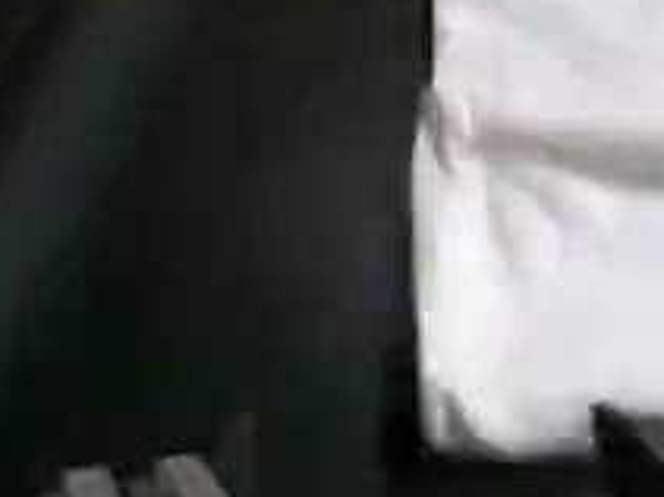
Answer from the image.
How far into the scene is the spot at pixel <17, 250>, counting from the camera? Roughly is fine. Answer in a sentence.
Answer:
From the lens, the spot at pixel <17, 250> is about 34 centimeters away.
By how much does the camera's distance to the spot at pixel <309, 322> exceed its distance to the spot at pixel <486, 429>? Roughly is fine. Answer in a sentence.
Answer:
Relative to the camera, the spot at pixel <309, 322> is deeper than the spot at pixel <486, 429> by 4 centimeters.
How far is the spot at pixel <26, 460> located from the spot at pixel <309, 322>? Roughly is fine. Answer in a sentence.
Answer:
The real-world distance between the spot at pixel <26, 460> and the spot at pixel <309, 322> is approximately 9 centimeters.
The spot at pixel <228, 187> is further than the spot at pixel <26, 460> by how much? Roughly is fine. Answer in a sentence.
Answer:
Seen from the camera, the spot at pixel <228, 187> lies further off than the spot at pixel <26, 460> by about 7 centimeters.
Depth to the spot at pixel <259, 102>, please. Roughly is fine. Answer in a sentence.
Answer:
The z-distance from the camera to the spot at pixel <259, 102> is 39 centimeters.
